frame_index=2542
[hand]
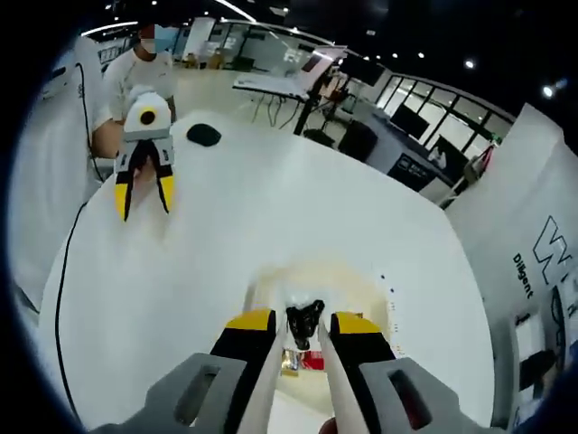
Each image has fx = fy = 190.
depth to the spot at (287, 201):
36.9 centimeters
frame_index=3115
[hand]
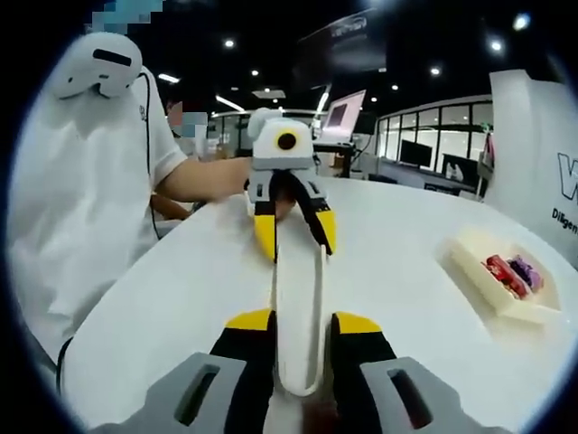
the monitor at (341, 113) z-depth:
76.9 centimeters
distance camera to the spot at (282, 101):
467.0 centimeters
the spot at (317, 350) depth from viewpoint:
9.8 centimeters
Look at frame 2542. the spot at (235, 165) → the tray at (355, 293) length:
34.3 centimeters
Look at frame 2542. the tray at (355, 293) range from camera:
27.6 centimeters
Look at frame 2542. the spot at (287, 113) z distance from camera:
307.3 centimeters
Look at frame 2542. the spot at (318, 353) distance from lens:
19.1 centimeters
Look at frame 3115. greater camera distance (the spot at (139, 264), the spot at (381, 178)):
the spot at (381, 178)
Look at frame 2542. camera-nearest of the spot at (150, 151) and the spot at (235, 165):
the spot at (150, 151)
